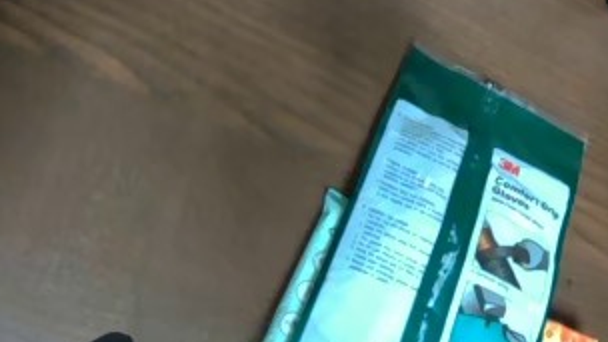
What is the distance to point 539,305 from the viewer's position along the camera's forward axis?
37.1cm

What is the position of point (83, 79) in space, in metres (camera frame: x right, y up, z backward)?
(-0.120, 0.052, -0.381)

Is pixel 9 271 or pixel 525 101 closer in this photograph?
pixel 9 271

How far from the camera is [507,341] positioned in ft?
1.169

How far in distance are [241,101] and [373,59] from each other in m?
0.091

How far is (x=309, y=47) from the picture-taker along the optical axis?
0.414 metres

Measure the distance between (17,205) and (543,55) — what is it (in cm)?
34.8

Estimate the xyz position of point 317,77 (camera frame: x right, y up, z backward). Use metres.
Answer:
(0.010, 0.059, -0.411)

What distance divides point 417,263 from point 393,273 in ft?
0.051

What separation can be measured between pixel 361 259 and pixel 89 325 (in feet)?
0.469

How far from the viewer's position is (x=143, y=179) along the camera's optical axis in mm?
376

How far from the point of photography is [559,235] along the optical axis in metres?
0.395

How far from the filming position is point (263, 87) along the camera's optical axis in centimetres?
40.3

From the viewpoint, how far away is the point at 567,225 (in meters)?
0.426

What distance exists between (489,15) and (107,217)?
0.285 metres

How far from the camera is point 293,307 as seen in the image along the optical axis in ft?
1.202

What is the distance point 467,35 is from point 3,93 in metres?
0.287

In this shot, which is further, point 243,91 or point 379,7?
point 379,7

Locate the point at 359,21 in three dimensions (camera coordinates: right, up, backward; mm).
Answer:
(37, 99, -426)

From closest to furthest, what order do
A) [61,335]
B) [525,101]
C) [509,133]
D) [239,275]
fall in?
[61,335] < [239,275] < [509,133] < [525,101]

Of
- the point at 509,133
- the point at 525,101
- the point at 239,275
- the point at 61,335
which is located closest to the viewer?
the point at 61,335

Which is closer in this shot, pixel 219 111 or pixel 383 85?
pixel 219 111

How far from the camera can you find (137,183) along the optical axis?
14.77 inches
